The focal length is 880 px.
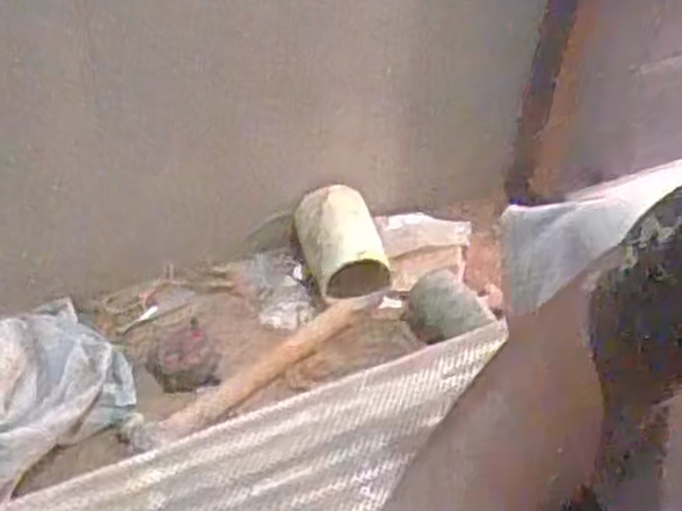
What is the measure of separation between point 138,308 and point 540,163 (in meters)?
0.59

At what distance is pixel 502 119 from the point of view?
3.750 ft

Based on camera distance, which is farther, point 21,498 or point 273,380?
point 273,380

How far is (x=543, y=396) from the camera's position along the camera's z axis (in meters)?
0.42

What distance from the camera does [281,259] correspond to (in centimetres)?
113.1

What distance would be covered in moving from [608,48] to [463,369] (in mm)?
444

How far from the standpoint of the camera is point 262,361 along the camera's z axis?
3.324 ft

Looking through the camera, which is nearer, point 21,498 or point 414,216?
point 21,498

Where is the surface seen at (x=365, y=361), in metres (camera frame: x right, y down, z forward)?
(0.029, 0.123, 1.028)

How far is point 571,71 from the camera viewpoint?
3.506 feet

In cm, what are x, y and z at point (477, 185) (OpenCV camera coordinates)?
(19.9, -10.3, 127.1)

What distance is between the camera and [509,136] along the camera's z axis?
46.70 inches

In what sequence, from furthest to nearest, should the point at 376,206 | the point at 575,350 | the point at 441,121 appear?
the point at 376,206
the point at 441,121
the point at 575,350

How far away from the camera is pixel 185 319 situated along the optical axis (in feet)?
3.39

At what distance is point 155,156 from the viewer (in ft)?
3.46

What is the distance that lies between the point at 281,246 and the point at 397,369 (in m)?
0.30

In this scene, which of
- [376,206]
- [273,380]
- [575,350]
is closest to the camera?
[575,350]

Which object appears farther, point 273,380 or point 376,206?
point 376,206

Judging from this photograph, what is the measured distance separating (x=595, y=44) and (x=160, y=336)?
615 millimetres

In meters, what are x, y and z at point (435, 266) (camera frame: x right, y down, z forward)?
(0.123, 0.014, 1.134)

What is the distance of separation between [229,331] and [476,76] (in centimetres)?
42.2

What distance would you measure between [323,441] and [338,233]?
11.99 inches

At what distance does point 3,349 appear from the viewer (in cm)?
90.6
